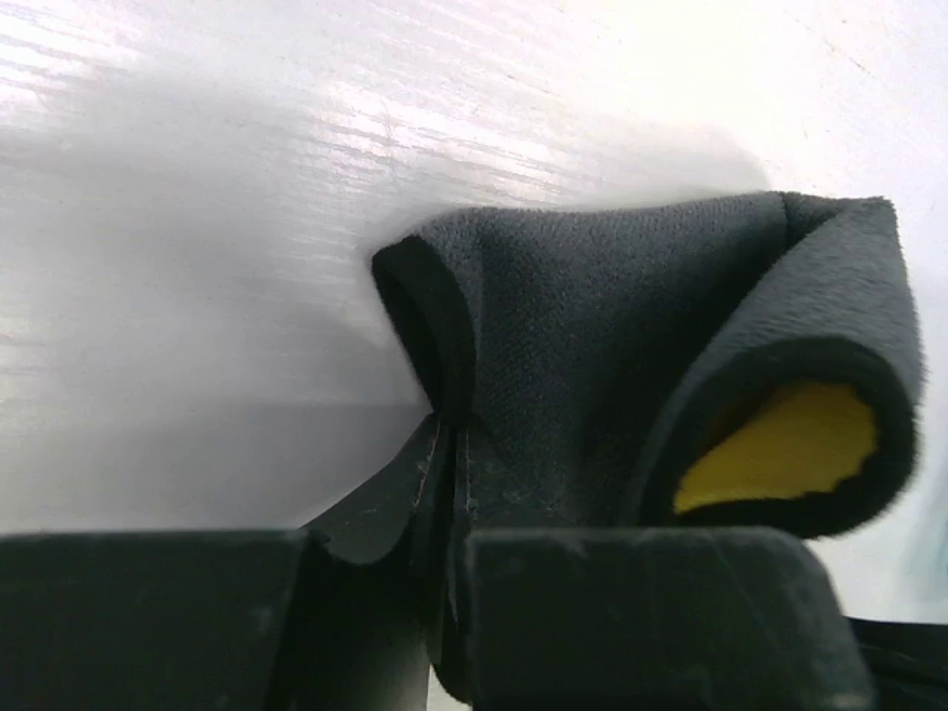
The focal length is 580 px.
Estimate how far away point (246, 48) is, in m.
0.10
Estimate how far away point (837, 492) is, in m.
0.13
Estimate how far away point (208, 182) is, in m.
0.11
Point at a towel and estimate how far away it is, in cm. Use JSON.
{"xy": [597, 422], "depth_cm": 17.0}
